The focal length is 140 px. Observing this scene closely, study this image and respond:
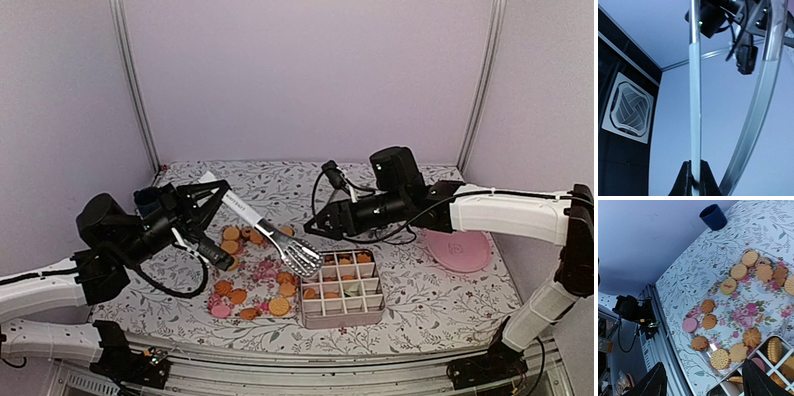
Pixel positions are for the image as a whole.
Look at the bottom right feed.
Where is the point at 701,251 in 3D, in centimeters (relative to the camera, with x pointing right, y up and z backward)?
(2.2, 18.3, -52.4)

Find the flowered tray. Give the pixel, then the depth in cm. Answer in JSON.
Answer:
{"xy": [748, 309], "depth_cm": 30.2}

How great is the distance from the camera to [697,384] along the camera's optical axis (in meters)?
0.301

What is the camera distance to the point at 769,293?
0.282 meters

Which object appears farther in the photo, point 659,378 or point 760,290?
point 760,290

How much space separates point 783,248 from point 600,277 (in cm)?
75.6

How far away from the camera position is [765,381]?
60 mm

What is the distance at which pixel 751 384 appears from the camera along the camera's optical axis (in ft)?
0.250

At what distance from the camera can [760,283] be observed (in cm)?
30.7

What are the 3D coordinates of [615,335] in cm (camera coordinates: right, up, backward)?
(-49.9, -23.0, -74.5)

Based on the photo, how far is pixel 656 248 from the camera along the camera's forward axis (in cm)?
61.7

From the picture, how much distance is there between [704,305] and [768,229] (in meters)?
0.311

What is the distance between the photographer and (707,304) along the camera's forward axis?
0.372 m

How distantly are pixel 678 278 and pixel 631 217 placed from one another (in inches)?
13.62

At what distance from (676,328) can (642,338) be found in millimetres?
199

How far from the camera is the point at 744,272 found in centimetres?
33.7

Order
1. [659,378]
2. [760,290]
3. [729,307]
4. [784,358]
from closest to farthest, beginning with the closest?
[659,378] → [784,358] → [760,290] → [729,307]

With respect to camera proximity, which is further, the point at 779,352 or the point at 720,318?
the point at 720,318
